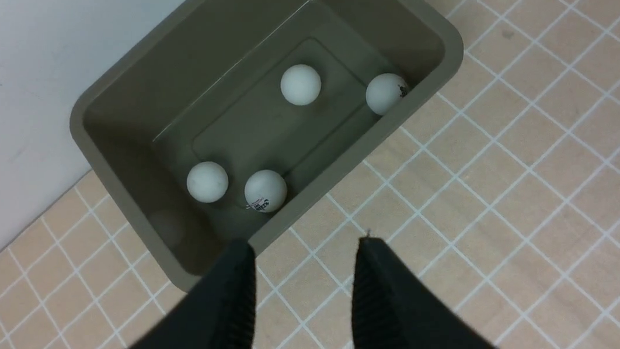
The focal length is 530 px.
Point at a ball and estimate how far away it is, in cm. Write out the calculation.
Pixel: (302, 80)
Edges: (300, 64), (300, 105)
Size in the image = 105 - 64 = 41 px
Real size ≈ 4.0 cm
Distance = focal length × real size / size in the image = 530 × 4.0 / 41 = 51.7 cm
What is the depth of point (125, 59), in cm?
48.5
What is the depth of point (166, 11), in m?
0.499
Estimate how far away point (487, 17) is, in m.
0.528
